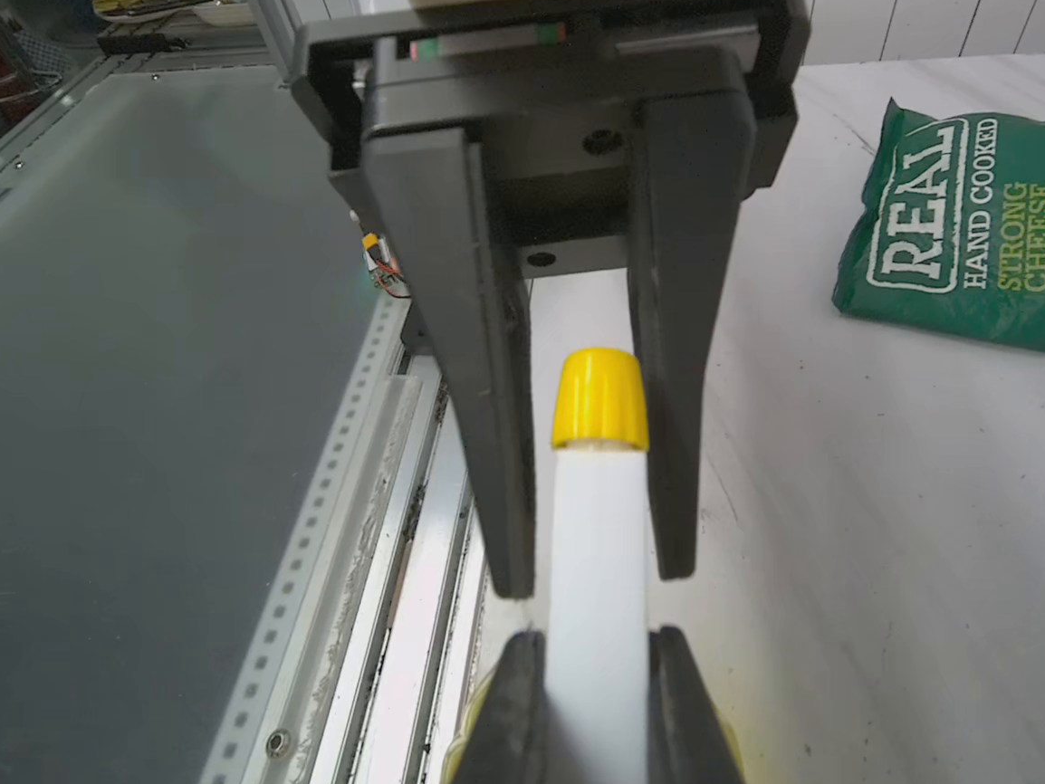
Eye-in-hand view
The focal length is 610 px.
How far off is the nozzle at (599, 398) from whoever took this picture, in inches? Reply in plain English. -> In this image, the depth of the nozzle at (599, 398) is roughly 3.7 inches.
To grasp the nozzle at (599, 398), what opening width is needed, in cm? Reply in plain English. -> The physical width of the nozzle at (599, 398) comes out to 1.4 centimeters.
